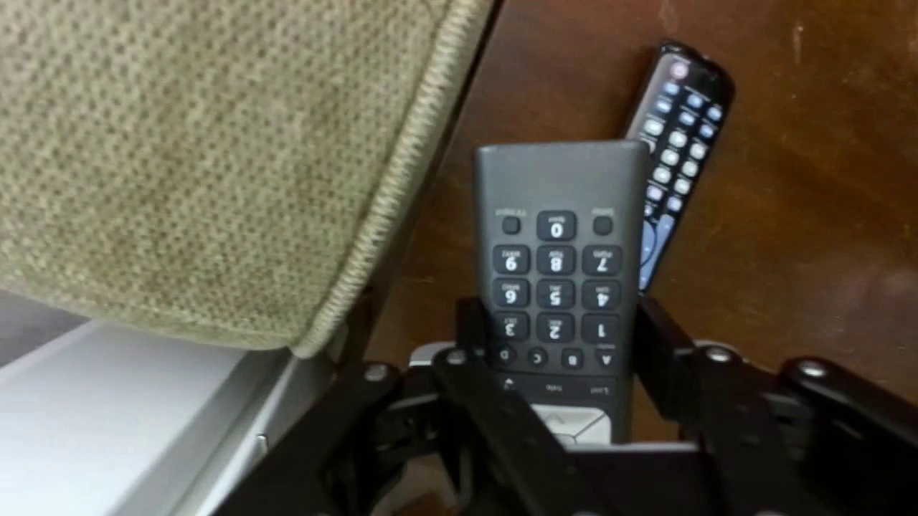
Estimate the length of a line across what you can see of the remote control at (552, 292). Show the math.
Real size ≈ 4.6 cm
Endpoints: (480, 292), (637, 292)
Apparent size = 637 − 480 = 157 px
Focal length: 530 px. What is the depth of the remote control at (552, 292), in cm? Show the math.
Distance from the camera = focal length × real size / apparent size = 530 × 4.6 / 157 = 15.5 cm
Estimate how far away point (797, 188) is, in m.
0.31
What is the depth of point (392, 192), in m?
0.15
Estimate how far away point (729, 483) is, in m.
0.08
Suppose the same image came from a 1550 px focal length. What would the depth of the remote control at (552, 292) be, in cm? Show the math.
Distance from the camera = focal length × real size / apparent size = 1550 × 4.6 / 157 = 45.4 cm
